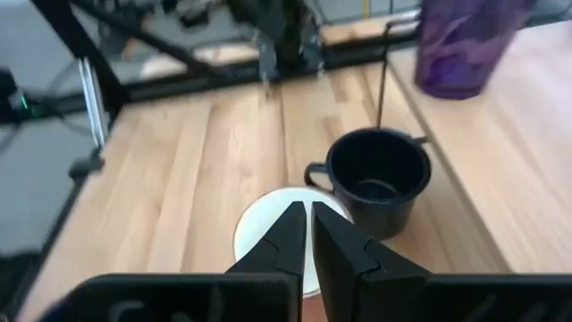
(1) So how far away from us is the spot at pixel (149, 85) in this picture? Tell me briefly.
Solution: Somewhere near 24 in.
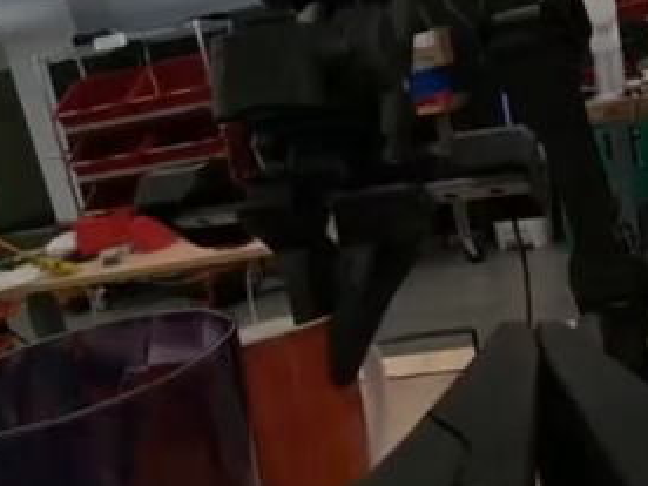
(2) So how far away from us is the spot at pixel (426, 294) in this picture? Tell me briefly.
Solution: Somewhere near 144 in.
